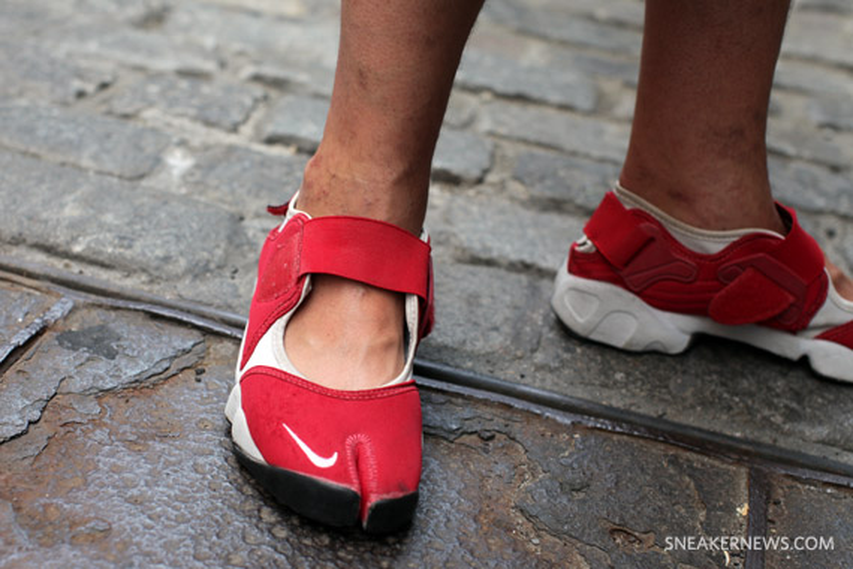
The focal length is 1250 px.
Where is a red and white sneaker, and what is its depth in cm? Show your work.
Location: (313, 417)
Edge pixels: (331, 219), (334, 524)
Apparent size = sqrt((334 - 331)^2 + (524 - 219)^2) = 305 px
Physical size: about 17.0 cm
Depth = focal length * physical size / apparent size = 1250 * 17.0 / 305 = 69.7 cm
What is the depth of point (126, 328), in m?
0.811
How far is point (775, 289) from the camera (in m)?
0.841
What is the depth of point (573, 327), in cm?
87.7
